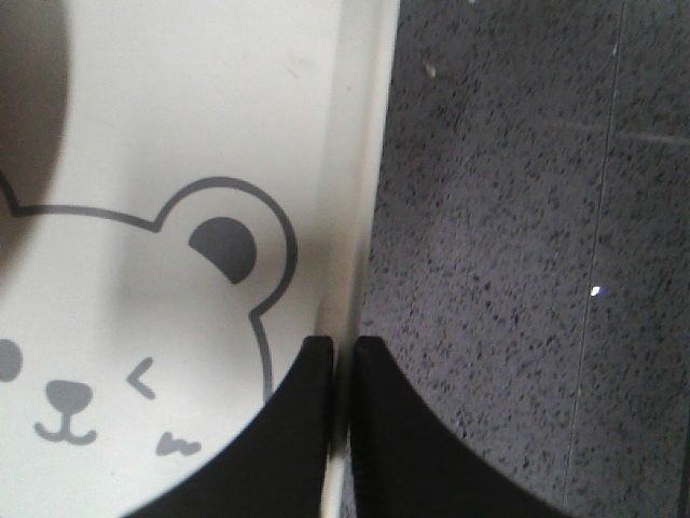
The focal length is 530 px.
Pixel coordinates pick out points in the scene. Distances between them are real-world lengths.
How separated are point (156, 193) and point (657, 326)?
0.239 metres

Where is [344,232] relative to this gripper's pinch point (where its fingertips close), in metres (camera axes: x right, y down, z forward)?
(-0.001, -0.032, 0.020)

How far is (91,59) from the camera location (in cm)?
14.1

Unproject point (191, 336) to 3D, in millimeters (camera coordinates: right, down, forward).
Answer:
(-40, 25, 139)

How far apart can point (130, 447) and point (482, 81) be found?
22.7 cm

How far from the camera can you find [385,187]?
0.884 ft

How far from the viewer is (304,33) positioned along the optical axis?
5.62 inches

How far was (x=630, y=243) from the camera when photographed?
264 millimetres

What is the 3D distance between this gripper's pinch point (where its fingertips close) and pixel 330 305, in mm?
23

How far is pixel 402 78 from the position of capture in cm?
27.4

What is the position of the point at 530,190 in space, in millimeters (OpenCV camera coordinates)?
(92, -25, 268)

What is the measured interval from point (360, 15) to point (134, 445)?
12.7 centimetres

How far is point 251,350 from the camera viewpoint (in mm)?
139

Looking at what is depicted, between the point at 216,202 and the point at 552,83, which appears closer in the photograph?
the point at 216,202

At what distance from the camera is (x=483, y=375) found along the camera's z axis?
0.262 meters

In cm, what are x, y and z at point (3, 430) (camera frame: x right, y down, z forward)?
(-8.8, 4.9, 13.8)

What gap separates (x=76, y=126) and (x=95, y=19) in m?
0.029

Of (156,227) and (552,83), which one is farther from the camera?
(552,83)

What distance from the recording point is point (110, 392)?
0.456ft

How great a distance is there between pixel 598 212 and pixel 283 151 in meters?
0.188

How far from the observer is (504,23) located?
0.903 feet

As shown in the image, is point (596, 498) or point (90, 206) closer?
point (90, 206)

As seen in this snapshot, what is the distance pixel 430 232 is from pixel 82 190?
0.556ft

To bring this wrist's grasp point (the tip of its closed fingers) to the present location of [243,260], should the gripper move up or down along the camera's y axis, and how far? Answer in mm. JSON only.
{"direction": "up", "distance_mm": 25}

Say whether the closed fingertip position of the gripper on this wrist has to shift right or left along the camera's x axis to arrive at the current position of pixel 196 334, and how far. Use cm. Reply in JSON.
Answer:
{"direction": "left", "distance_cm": 3.9}
